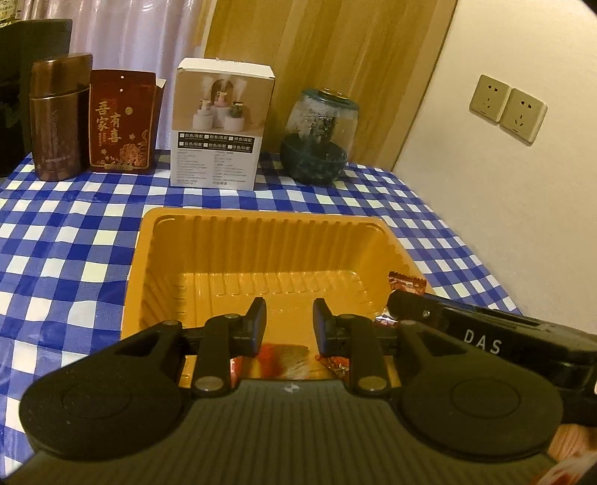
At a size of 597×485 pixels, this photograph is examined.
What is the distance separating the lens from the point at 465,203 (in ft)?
1.653

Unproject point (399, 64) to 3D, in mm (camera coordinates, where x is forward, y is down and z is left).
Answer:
(506, -386, -243)

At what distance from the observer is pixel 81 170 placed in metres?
0.357

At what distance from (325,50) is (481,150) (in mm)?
374

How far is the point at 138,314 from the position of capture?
0.534 feet

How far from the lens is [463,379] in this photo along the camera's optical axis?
53mm

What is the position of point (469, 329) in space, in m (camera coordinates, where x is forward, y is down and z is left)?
(0.102, 0.042, -0.081)

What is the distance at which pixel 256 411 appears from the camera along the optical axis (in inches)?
2.00

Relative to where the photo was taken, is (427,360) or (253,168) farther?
(253,168)

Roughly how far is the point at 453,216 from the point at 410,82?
0.330 metres

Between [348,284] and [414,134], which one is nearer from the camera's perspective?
[348,284]

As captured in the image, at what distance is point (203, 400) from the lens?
0.175 feet

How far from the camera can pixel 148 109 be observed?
0.339 m

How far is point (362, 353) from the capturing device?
0.243 ft

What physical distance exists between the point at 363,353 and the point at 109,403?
0.227 ft

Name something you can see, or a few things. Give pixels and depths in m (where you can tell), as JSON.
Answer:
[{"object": "glass jar", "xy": [321, 138]}, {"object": "white carton", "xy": [224, 127], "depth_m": 0.363}, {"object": "orange plastic tray", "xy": [261, 215], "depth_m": 0.286}, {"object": "red snack packet", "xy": [407, 284], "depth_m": 0.197}, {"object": "brown tin", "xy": [56, 123]}]

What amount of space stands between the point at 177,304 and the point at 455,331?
23.5 centimetres

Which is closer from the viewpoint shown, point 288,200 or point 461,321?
point 461,321
